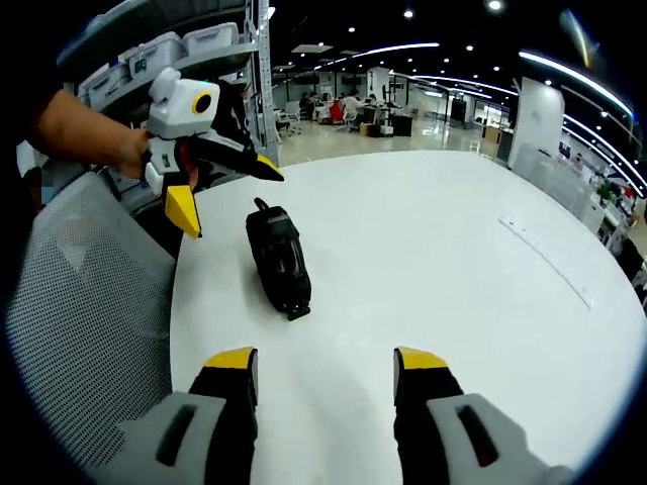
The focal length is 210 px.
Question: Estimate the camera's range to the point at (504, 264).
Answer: Estimated at 241 millimetres.

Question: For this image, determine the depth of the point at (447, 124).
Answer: 4511 millimetres or so.

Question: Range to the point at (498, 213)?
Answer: I'd estimate 353 millimetres.

